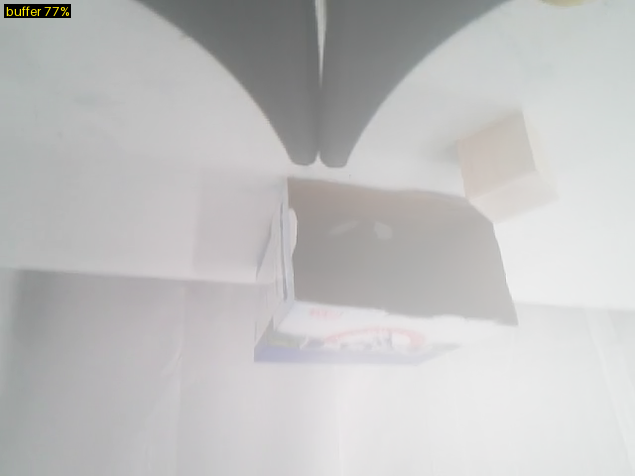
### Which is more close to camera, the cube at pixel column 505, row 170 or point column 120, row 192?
The cube at pixel column 505, row 170

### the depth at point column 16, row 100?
38.1 centimeters

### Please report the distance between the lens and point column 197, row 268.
68.2 centimeters

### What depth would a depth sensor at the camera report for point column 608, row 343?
101.3 centimeters

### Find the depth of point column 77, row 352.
69.1 centimeters

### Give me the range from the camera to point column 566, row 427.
89.6 centimeters

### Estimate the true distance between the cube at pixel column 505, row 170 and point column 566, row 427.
68.0 centimeters

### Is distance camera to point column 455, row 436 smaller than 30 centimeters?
No

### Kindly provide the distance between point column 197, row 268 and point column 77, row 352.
20.6 centimeters

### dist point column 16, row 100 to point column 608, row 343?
108.3 centimeters

